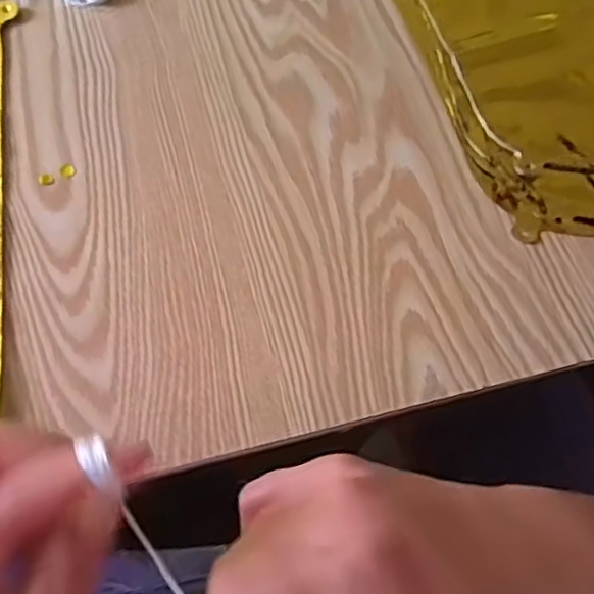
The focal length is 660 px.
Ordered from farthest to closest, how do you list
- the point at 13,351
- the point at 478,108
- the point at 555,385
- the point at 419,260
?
the point at 555,385 > the point at 478,108 > the point at 419,260 > the point at 13,351

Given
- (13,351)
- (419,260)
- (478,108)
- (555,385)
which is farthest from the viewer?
(555,385)

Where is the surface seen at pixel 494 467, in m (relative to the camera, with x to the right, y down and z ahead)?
(0.180, 0.155, 0.640)

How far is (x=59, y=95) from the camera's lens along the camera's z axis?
41.4cm

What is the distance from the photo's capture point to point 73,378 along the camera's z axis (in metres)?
0.349

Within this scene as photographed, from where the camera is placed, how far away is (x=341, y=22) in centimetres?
46.4

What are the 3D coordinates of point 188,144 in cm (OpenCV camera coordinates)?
(-7.1, -9.9, 41.1)

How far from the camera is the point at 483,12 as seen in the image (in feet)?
1.559

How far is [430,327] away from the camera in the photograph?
384 mm

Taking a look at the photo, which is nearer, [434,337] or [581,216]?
[434,337]

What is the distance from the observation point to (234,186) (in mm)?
403

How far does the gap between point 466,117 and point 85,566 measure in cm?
36.6

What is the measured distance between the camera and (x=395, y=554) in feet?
0.650

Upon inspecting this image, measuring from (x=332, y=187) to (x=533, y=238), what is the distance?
5.02 inches

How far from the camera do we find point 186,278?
0.378 meters

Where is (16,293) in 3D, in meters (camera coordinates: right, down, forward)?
(-0.159, -0.003, 0.362)

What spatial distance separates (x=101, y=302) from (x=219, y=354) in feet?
0.243

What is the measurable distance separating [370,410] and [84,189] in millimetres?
214

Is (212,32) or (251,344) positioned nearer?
(251,344)

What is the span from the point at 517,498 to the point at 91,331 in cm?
23.0

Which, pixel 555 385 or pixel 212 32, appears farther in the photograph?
pixel 555 385

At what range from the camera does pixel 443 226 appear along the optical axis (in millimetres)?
411

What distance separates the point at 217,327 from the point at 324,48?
0.220 m
